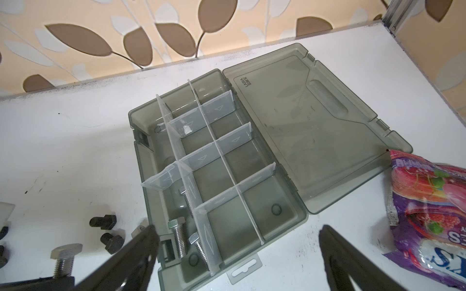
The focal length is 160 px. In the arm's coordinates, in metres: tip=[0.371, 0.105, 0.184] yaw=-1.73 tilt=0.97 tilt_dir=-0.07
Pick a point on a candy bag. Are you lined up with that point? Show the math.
Candy bag: at (428, 214)
Where the gripper would land if lowered straight down: (252, 235)
Error right in the picture ≈ 0.221 m
Error up in the picture ≈ 0.019 m
Picture right, in the arm's axes = (cos(yaw), sin(yaw)) = (cos(-1.73), sin(-1.73)) = (-0.159, -0.987)
Picture up, in the arm's axes = (-sin(yaw), cos(yaw)) = (0.987, -0.159)
Move = error right × picture right + error up × picture up = 0.221 × (-0.159, -0.987) + 0.019 × (0.987, -0.159) = (-0.016, -0.221) m
Target = tip + move = (0.371, 0.105) + (-0.016, -0.221) = (0.355, -0.116) m
Distance to move = √((-0.016)² + (-0.221)²) = 0.222 m
Lined up (within 0.02 m)? 0.222 ≥ 0.02, so no
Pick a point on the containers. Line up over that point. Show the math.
Containers: at (171, 209)
Where the gripper would land if lowered straight down: (252, 235)
Error right in the picture ≈ -0.134 m
Error up in the picture ≈ 0.036 m
Picture right, in the arm's axes = (cos(yaw), sin(yaw)) = (cos(-1.73), sin(-1.73)) = (-0.159, -0.987)
Picture up, in the arm's axes = (-sin(yaw), cos(yaw)) = (0.987, -0.159)
Move = error right × picture right + error up × picture up = -0.134 × (-0.159, -0.987) + 0.036 × (0.987, -0.159) = (0.057, 0.127) m
Target = tip + move = (0.371, 0.105) + (0.057, 0.127) = (0.428, 0.232) m
Distance to move = √(0.057² + 0.127²) = 0.139 m
Lined up already (within 0.02 m)? 0.139 ≥ 0.02, so no
